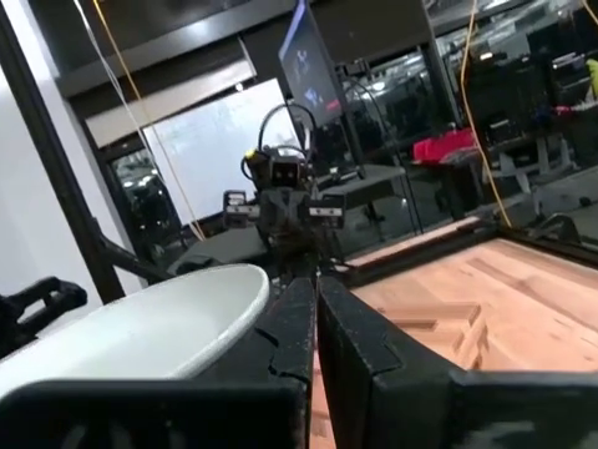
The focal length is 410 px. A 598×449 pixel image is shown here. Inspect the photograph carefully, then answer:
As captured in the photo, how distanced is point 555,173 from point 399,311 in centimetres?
380.1

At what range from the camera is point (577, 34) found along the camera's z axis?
369.4 centimetres

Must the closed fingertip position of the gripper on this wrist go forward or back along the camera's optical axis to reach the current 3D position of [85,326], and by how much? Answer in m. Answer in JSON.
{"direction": "forward", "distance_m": 0.172}

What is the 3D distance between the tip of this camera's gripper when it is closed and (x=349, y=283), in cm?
68.5

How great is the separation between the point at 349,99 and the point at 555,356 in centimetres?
361.4

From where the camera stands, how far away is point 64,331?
27.4 cm

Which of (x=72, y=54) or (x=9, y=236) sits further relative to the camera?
(x=72, y=54)

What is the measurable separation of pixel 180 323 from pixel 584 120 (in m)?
2.727

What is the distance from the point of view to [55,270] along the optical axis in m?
3.017

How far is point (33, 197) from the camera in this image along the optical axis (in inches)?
115.06

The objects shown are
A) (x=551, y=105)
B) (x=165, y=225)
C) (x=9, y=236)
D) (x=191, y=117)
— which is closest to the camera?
(x=551, y=105)

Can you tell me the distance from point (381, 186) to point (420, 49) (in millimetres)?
3108

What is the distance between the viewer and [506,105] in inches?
89.74

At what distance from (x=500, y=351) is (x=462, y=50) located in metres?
3.906

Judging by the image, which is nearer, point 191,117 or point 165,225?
point 191,117

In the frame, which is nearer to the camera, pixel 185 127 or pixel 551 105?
pixel 551 105

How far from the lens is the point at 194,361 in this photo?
0.152 metres

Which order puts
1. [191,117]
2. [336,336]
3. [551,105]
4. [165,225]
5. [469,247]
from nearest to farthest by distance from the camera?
[336,336], [469,247], [551,105], [191,117], [165,225]

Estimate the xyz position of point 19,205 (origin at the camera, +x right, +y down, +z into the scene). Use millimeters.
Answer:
(-2062, -143, 2840)

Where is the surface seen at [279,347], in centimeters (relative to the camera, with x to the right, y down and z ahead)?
(-0.3, 2.0, 6.6)

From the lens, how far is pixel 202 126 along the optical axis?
3.435m

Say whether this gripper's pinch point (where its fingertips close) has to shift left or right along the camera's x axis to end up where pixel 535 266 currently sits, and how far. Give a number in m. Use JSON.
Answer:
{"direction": "right", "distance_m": 0.343}

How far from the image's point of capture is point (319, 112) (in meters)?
1.306

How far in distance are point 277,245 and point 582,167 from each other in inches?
162.60

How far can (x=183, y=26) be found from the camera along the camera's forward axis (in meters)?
3.511

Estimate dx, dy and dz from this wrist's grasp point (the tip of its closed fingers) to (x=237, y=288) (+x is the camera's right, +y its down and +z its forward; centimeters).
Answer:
(-4.4, 2.3, 15.1)

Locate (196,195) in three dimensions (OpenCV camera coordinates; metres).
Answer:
(-0.908, -0.258, 3.514)
